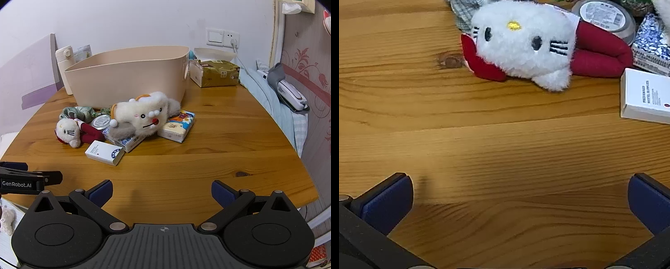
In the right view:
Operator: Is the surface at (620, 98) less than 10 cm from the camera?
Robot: Nope
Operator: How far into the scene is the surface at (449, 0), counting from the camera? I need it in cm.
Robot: Approx. 21.6 cm
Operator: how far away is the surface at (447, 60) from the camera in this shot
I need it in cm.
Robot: Approx. 22.9 cm
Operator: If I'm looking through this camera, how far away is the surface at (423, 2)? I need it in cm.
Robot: Approx. 26.7 cm
